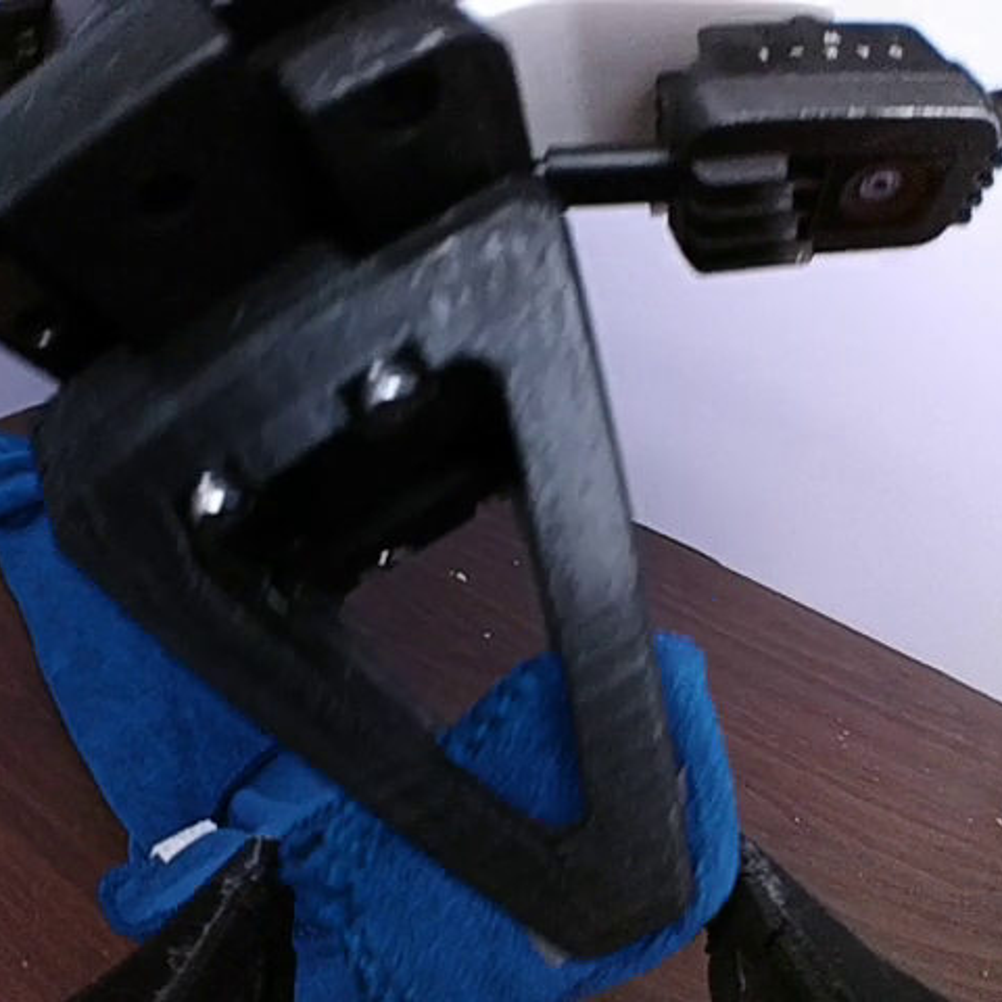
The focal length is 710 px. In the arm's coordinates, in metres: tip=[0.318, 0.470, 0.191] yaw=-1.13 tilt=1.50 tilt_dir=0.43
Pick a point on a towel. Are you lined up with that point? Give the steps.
Towel: at (391, 929)
Where the gripper would land, going straight down: (499, 875)
Gap right in the picture: about -0.016 m
Gap up in the picture: about -0.018 m
Picture right, in the arm's axes = (cos(yaw), sin(yaw)) = (cos(-1.13), sin(-1.13)) = (0.427, -0.904)
Picture up, in the arm's axes = (-sin(yaw), cos(yaw)) = (0.904, 0.427)
Move = gap right * picture right + gap up * picture up = -0.016 * (0.427, -0.904) + (-0.018) * (0.904, 0.427) = (-0.023, 0.007) m
New position = tip + move = (0.318, 0.470) + (-0.023, 0.007) = (0.295, 0.477) m
Length of the move = sqrt((-0.023)^2 + 0.007^2) = 0.024 m
Lined up (within 0.02 m)? 0.024 >= 0.02, so no
